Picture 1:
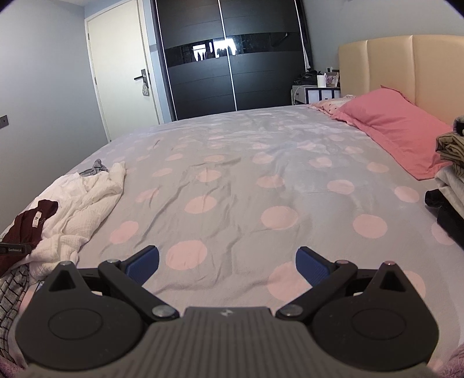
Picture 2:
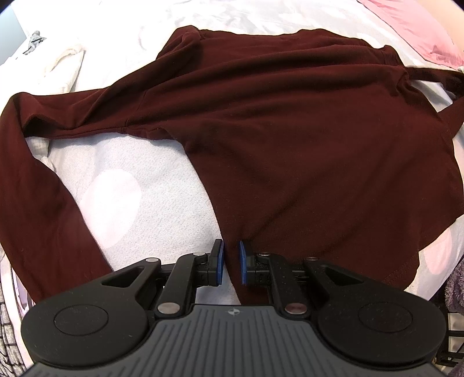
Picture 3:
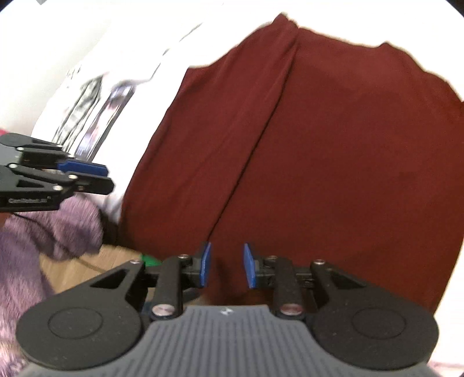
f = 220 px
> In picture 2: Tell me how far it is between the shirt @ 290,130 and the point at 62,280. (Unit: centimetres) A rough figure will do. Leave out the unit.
25
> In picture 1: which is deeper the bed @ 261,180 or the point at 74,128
point at 74,128
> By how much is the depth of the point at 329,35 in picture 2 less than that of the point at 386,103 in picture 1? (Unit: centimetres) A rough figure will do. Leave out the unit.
48
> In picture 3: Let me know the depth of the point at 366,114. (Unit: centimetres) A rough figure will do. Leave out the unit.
19
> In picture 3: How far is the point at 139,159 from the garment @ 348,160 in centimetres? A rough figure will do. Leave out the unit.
24
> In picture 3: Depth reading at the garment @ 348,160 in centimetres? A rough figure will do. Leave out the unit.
18
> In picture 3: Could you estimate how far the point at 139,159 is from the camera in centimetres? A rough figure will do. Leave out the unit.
25
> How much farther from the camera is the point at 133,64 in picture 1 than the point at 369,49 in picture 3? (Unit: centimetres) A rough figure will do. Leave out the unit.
192
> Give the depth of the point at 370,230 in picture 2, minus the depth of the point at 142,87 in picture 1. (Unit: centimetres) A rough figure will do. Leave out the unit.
-213
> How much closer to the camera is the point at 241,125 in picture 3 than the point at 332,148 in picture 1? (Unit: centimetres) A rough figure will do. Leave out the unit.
47
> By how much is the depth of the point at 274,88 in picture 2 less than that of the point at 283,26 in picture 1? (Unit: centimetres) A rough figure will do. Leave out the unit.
175
